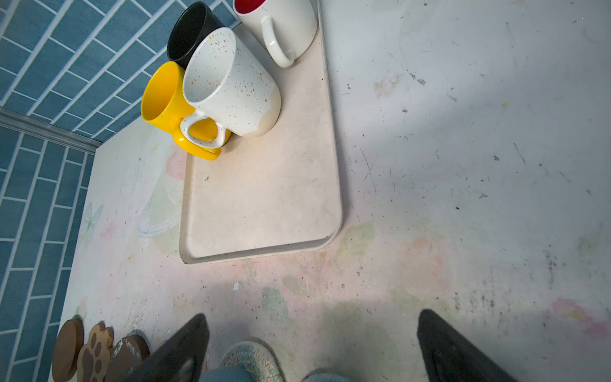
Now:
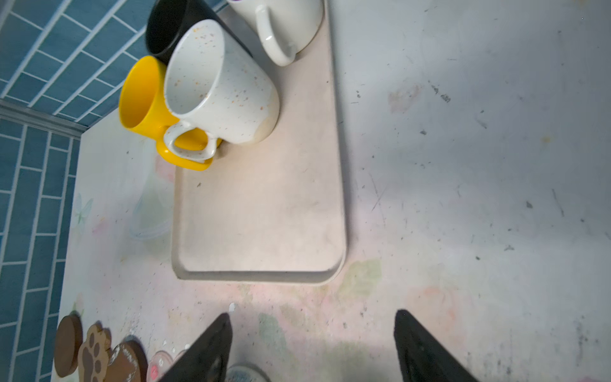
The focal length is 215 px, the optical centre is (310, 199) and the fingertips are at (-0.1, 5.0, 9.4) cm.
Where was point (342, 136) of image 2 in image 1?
[336, 122]
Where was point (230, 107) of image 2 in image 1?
[239, 95]
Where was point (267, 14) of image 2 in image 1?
[271, 24]
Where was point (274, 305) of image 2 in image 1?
[277, 278]
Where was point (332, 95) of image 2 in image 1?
[326, 89]
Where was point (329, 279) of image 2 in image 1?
[326, 243]
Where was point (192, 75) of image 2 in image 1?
[206, 76]
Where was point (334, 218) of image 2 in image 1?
[331, 191]
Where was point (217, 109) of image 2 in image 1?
[228, 96]
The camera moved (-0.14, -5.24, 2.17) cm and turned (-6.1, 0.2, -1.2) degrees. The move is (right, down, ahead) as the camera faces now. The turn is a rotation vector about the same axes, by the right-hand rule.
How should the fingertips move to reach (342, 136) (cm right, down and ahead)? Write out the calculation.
Same point in image 1: (336, 122)
Lens distortion: small
Corrected for the turn = (336, 122) rotated by (6.1, -0.2, 1.2) degrees = (338, 96)
Parallax in y = 96 − 136 = -40 px
Pixels from centre = 96 − 199 = -103 px
Depth = (focal length × move down − pixels from centre × move ahead) / parallax = (215 × (-5.24) − (-103) × 2.17) / (-40) = (-1126.6 − (-223.51)) / (-40) = -903.09 / (-40) = 22.6 cm
Right of the camera ≈ 3.3 cm
Down from the camera ≈ -6.2 cm
From the fingertips = (right, down, depth) − fingertips = (3.3, -6.2, 22.6) − (-0.1, 5.0, 9.4) = (3.4, -11.2, 13.2) cm
Between the fingers? no
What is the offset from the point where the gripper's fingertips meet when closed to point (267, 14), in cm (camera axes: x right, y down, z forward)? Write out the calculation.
Same point in image 1: (271, 24)
Lens distortion: small
Corrected for the turn = (271, 24) rotated by (6.1, -0.2, 1.2) degrees = (271, -19)
Parallax in y = -19 − 14 = -33 px
Pixels from centre = -19 − 199 = -218 px
Depth = (focal length × move down − pixels from centre × move ahead) / parallax = (215 × (-5.24) − (-218) × 2.17) / (-33) = (-1126.6 − (-473.06)) / (-33) = -653.54 / (-33) = 19.8 cm
Right of the camera ≈ -4.0 cm
Down from the camera ≈ -16.0 cm
From the fingertips = (right, down, depth) − fingertips = (-4.0, -16.0, 19.8) − (-0.1, 5.0, 9.4) = (-3.9, -21.0, 10.4) cm
Between the fingers? no
